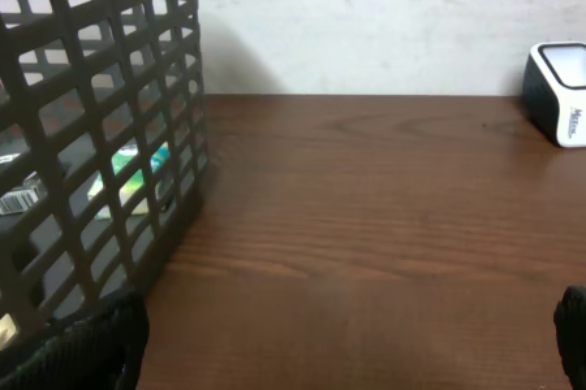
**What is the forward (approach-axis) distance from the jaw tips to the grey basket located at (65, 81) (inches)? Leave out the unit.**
4.5

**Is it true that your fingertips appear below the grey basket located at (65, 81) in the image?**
yes

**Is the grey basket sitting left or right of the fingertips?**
left

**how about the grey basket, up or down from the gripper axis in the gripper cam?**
up

